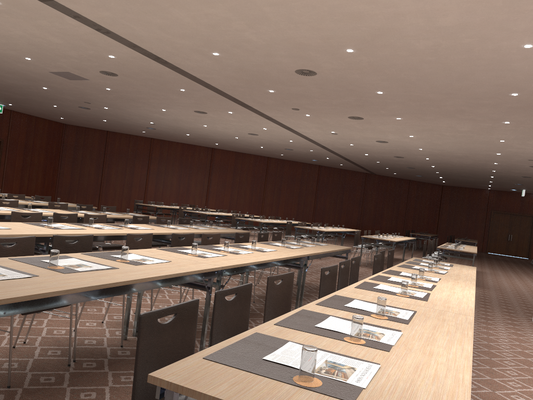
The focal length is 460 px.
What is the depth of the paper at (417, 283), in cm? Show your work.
Endpoints: (389, 278), (432, 286)
Actual size: about 42.2 cm
Size in the image = sqrt((432 - 389)^2 + (286 - 278)^2) = 44 px
Distance from the camera = focal length * actual size / size in the image = 460 * 42.2 / 44 = 441.2 cm
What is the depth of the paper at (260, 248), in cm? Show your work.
Endpoints: (240, 245), (275, 251)
Actual size: about 45.4 cm
Size in the image = sqrt((275 - 240)^2 + (251 - 245)^2) = 36 px
Distance from the camera = focal length * actual size / size in the image = 460 * 45.4 / 36 = 580.1 cm
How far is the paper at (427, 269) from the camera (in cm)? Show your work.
Endpoints: (412, 267), (446, 272)
Actual size: about 44.2 cm
Size in the image = sqrt((446 - 412)^2 + (272 - 267)^2) = 34 px
Distance from the camera = focal length * actual size / size in the image = 460 * 44.2 / 34 = 598.0 cm
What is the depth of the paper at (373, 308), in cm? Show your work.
Endpoints: (348, 303), (411, 316)
Actual size: about 41.8 cm
Size in the image = sqrt((411 - 348)^2 + (316 - 303)^2) = 64 px
Distance from the camera = focal length * actual size / size in the image = 460 * 41.8 / 64 = 300.4 cm
